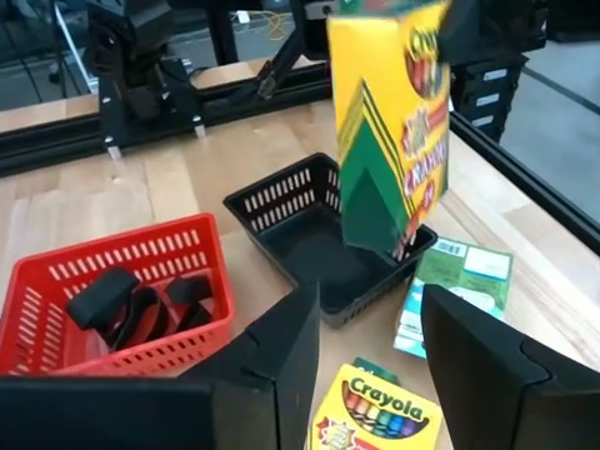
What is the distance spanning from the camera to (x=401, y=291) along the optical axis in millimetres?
340

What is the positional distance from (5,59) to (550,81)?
3.41 metres

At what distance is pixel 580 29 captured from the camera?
0.20 meters

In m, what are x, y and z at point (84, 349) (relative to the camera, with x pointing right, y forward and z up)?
(-0.166, 0.323, -0.096)

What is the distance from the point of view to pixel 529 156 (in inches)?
72.80

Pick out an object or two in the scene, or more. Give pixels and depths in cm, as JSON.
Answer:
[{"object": "yellow-and-green crayon box", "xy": [388, 139], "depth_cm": 15.4}, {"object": "small black basket", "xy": [303, 238], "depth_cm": 39.4}]

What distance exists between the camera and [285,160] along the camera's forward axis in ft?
1.59

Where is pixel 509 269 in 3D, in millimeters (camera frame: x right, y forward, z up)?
(170, 315, -36)

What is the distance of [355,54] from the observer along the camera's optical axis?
0.14m

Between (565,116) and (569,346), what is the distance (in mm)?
2278

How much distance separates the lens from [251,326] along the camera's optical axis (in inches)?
3.05

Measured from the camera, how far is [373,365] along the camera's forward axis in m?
0.29

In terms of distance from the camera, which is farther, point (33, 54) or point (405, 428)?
point (33, 54)

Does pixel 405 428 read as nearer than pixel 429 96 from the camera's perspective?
No

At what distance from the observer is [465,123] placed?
507 millimetres

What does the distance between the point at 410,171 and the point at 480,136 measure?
369 mm

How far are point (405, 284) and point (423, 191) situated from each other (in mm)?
175
